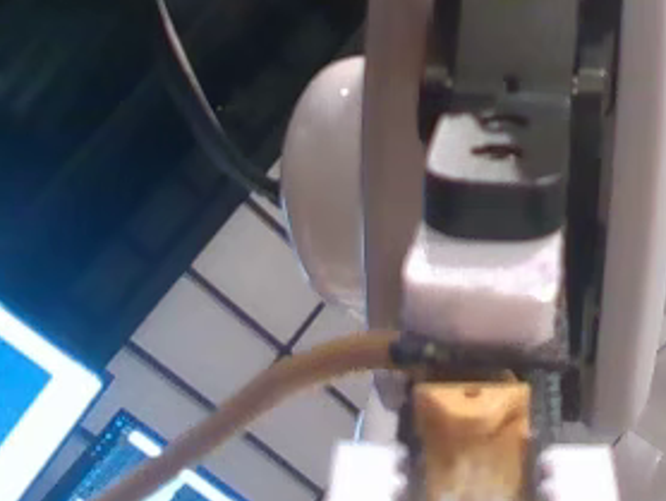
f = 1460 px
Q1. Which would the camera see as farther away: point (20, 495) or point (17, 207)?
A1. point (17, 207)

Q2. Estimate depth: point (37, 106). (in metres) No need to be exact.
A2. 3.0

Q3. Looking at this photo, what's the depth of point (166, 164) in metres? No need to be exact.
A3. 3.1

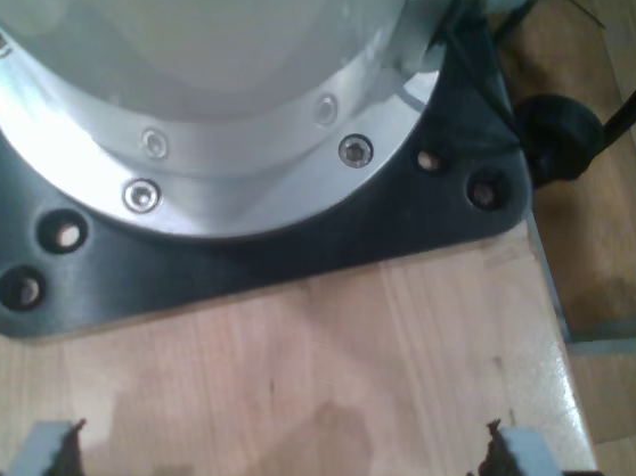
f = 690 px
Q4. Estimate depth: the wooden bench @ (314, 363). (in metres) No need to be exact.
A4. 0.2

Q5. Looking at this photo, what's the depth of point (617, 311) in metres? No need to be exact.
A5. 0.9

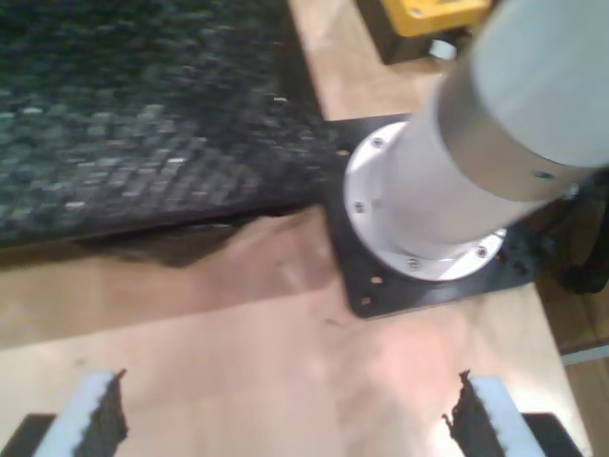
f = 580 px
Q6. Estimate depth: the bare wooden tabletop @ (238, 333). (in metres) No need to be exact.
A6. 0.4

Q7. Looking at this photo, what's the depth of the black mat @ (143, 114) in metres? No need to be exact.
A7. 0.3

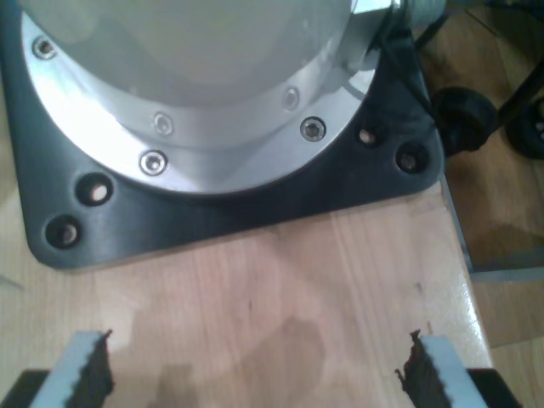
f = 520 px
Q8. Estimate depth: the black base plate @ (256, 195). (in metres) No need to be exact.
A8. 0.2

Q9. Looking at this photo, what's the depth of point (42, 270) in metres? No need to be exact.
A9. 0.2

